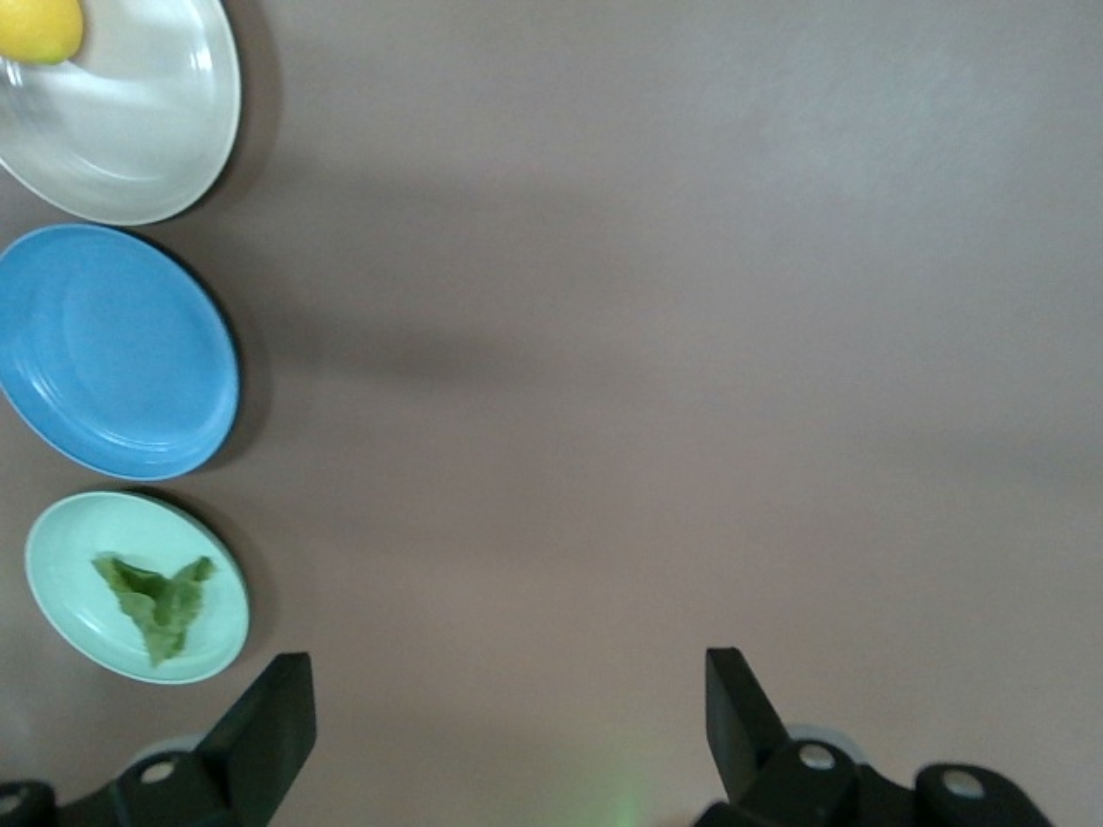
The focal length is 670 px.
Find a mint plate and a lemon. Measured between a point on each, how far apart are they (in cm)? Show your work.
Mint plate: pixel (71, 633), depth ≈ 59.6 cm
Lemon: pixel (38, 28), depth ≈ 39.5 cm
Gap across the image ≈ 44.6 cm
Depth gap = 59.6 - 39.5 = 20.1 cm
Total distance = √(gap across the image² + depth gap²) = √(44.6² + 20.1²) = 48.9 cm
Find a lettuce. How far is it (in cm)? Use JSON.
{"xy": [159, 596], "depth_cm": 56.8}
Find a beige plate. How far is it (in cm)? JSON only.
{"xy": [149, 123], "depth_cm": 44.0}
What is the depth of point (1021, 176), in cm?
40.3
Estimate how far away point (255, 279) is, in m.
0.483
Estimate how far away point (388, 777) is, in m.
0.652
